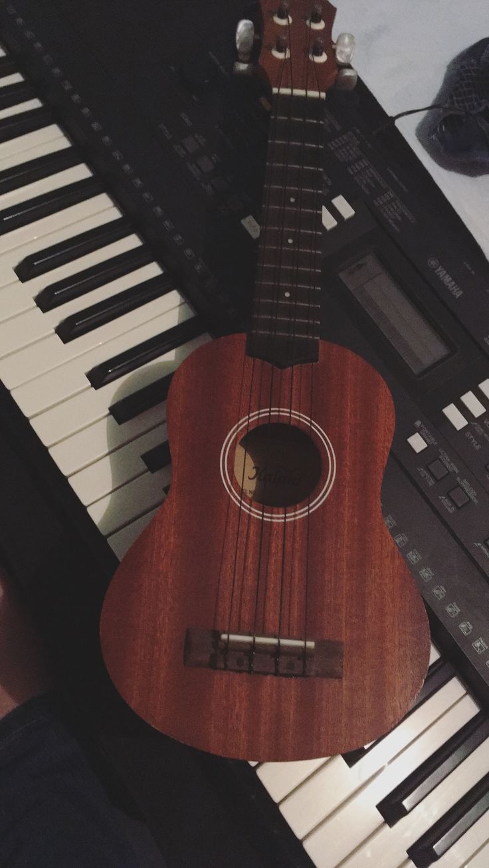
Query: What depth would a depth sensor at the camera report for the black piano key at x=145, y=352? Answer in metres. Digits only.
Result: 0.60
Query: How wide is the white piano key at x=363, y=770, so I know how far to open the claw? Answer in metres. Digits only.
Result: 0.02
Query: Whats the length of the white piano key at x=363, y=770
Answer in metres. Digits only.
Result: 0.13
